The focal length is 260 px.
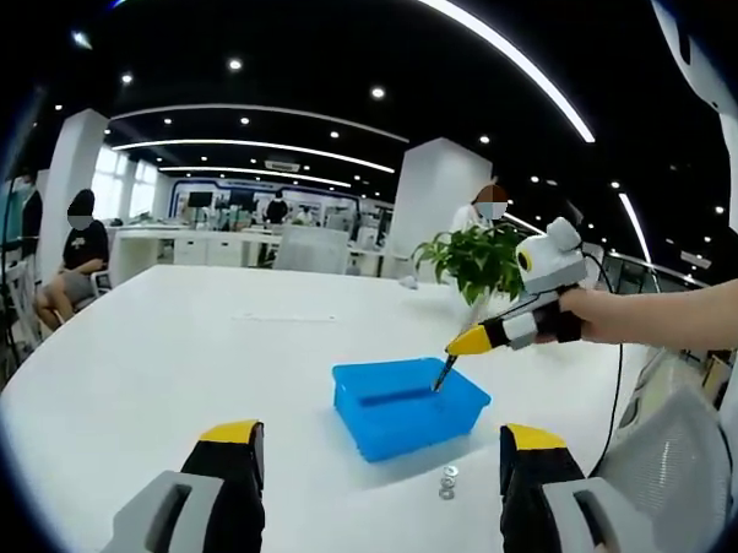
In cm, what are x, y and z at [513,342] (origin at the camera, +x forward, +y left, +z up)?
(23.1, -14.8, -6.6)

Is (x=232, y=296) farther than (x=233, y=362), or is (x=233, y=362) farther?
(x=232, y=296)

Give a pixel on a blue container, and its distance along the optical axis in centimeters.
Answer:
(408, 405), 32.3 centimeters

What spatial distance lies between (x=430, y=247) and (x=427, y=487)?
29.76 inches

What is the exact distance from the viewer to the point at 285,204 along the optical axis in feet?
15.743

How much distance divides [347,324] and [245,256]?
2457 mm

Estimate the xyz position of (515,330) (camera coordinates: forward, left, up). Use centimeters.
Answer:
(22.6, -14.7, -5.2)

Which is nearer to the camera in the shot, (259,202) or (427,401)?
(427,401)

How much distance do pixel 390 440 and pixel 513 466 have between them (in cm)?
17.8

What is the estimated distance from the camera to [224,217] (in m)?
4.647

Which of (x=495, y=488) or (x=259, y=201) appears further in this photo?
(x=259, y=201)

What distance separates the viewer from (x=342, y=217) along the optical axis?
4935mm

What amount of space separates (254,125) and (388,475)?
15.483 feet

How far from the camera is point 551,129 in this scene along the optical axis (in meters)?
2.052

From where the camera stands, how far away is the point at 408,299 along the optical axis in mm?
955

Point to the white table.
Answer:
[163,374]

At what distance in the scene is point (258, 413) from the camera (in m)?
0.255

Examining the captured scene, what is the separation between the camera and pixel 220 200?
15.090 feet

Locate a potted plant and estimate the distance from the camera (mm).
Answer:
[473, 258], 718 mm

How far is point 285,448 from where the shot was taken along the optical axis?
21.4cm
